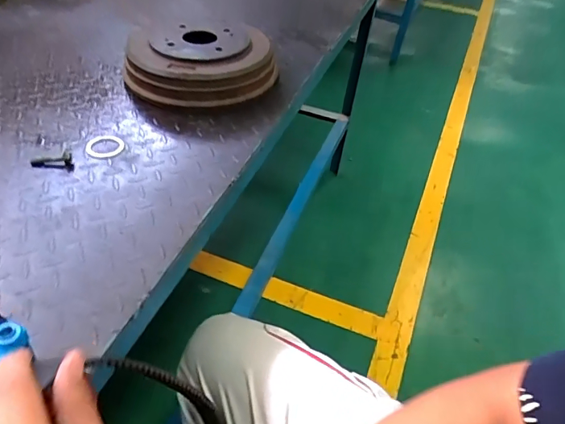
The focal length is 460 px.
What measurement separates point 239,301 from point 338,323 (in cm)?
35.7

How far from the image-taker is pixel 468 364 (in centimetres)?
132.6

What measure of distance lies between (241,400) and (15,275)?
0.28 m

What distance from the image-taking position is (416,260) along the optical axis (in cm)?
153.8

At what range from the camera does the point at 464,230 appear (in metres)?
1.81

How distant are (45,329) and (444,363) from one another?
1.14 metres

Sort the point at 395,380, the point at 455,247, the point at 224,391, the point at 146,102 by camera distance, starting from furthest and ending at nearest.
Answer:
the point at 455,247 > the point at 395,380 > the point at 146,102 > the point at 224,391

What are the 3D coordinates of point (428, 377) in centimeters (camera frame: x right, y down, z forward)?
(39.9, 45.2, 125.3)

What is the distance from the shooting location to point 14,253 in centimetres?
50.7

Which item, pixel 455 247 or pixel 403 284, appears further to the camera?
pixel 455 247

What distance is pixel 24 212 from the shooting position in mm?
555

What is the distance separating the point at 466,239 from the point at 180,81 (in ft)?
4.62

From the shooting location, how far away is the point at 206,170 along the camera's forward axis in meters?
0.65

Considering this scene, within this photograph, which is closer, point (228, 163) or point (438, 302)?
point (228, 163)

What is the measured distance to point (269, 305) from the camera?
131.7 centimetres

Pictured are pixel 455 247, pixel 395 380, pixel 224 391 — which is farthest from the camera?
pixel 455 247

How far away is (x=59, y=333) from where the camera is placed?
1.423 feet

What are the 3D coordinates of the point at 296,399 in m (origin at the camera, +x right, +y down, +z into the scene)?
(0.016, 0.217, 0.531)

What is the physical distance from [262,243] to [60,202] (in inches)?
59.23

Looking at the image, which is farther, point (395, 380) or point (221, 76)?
point (395, 380)

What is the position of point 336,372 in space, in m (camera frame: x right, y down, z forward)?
(0.067, 0.197, 0.566)

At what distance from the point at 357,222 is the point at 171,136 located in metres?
1.43

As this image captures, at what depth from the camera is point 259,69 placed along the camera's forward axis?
2.558 feet
